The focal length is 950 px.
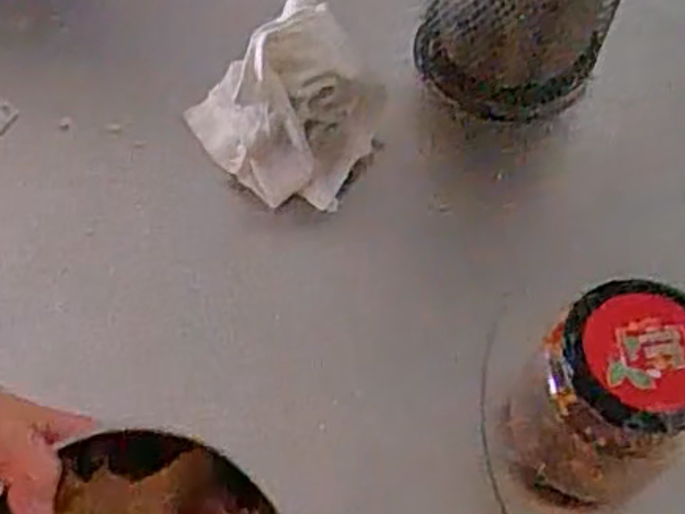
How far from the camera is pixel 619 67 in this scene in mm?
669

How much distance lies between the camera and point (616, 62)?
2.198 feet

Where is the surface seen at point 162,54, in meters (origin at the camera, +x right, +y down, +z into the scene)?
(-0.132, -0.149, 0.680)

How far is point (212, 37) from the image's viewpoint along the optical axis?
683 mm

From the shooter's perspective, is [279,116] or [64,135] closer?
[279,116]

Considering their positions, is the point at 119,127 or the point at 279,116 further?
the point at 119,127

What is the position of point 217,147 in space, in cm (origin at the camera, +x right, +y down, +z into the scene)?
(-8.4, -7.3, 62.9)

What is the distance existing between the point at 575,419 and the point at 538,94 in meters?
0.269

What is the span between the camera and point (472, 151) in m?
0.655

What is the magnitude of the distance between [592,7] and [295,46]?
19.0 centimetres

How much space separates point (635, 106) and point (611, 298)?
0.825 ft

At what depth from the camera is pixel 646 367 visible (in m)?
0.435

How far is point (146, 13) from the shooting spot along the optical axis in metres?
0.694

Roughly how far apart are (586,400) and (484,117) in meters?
0.271

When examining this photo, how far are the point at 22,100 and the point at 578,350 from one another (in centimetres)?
41.6

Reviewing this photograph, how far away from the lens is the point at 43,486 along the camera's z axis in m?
0.357

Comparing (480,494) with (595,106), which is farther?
(595,106)

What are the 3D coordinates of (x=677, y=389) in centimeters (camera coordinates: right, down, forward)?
(14.3, 5.6, 42.9)

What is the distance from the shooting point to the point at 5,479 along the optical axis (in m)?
0.353

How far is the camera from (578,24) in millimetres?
606

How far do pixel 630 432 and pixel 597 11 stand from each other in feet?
0.928
